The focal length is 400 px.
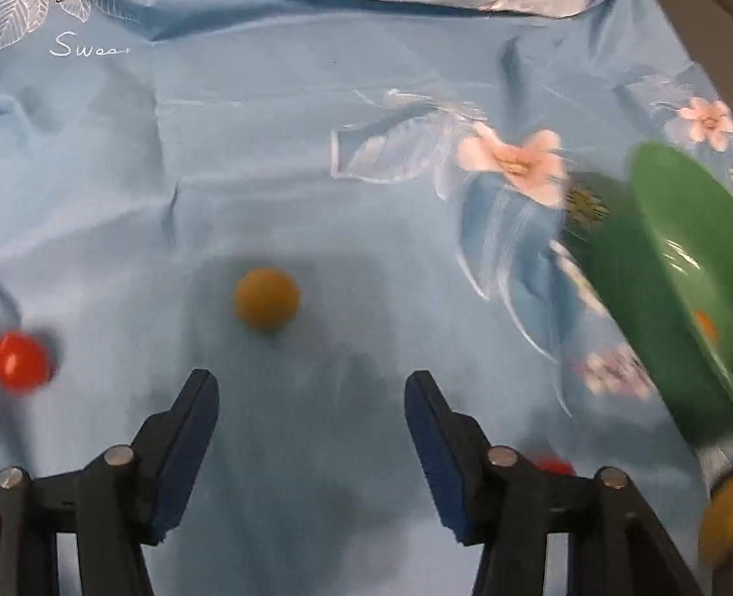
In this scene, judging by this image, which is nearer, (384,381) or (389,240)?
(384,381)

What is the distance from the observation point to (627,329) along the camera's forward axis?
16.8cm

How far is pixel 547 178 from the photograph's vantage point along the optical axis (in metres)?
0.219

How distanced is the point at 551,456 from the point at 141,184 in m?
0.231

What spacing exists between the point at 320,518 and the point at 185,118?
0.240 m

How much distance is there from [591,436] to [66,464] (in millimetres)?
232

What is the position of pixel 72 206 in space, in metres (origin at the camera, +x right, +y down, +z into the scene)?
(-0.135, -0.041, 0.144)

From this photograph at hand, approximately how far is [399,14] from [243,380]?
46.7 cm

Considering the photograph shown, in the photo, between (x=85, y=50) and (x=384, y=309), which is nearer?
(x=384, y=309)

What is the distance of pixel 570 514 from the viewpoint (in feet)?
0.225

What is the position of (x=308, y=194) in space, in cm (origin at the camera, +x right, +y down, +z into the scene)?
(-2.9, -5.3, 19.5)

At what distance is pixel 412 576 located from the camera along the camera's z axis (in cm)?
12.8

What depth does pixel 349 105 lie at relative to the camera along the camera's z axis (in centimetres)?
26.5

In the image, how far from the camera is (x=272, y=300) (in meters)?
0.163

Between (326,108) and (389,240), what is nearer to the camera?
(389,240)

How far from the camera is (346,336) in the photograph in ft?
0.582

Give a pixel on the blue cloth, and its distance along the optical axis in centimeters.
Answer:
(252,147), 19.4 centimeters

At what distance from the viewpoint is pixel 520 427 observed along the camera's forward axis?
6.65 inches
